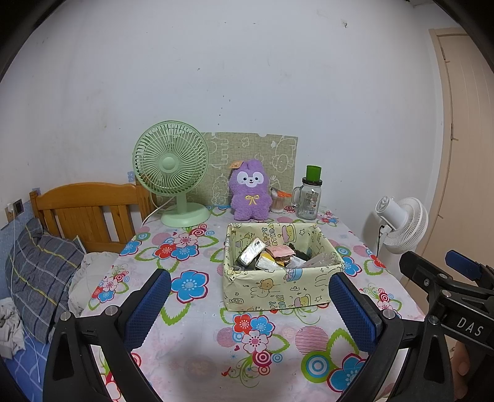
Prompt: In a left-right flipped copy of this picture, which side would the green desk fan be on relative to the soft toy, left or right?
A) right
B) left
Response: A

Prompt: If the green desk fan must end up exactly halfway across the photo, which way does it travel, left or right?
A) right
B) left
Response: A

